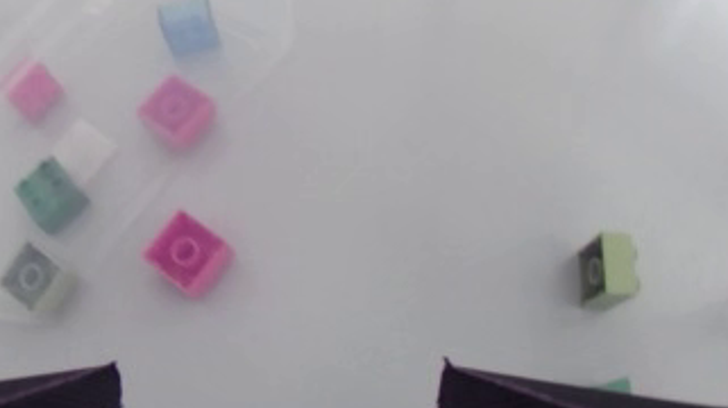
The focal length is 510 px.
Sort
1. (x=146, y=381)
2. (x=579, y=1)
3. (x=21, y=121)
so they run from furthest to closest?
(x=579, y=1) > (x=21, y=121) > (x=146, y=381)

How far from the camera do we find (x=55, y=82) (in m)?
0.294

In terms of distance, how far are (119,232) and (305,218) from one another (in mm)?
103

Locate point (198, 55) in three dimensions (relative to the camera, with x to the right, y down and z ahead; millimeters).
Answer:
(-102, -97, 307)

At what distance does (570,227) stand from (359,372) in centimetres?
13.9

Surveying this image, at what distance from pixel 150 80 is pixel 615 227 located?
11.56 inches

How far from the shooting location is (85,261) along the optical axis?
0.820 ft

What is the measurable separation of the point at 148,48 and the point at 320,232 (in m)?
0.174

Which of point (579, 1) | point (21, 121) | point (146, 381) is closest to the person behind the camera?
point (146, 381)

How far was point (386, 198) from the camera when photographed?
0.272 metres

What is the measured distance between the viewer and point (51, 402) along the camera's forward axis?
2.65 inches

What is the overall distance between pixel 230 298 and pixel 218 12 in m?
0.197

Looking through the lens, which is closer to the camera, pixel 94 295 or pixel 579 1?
pixel 94 295

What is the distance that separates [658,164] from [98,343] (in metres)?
0.346

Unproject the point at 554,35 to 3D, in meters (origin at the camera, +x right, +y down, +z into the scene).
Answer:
(0.135, -0.117, 0.327)

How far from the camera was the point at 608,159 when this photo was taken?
290 mm

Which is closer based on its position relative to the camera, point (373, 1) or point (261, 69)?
point (261, 69)

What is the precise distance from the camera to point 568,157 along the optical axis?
11.35 inches

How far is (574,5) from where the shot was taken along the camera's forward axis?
13.45 inches

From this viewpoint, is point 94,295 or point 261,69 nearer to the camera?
point 94,295

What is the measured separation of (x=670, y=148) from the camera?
297 millimetres

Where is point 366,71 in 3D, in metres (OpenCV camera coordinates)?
(0.003, -0.080, 0.305)

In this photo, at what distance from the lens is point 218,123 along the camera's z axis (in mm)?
287
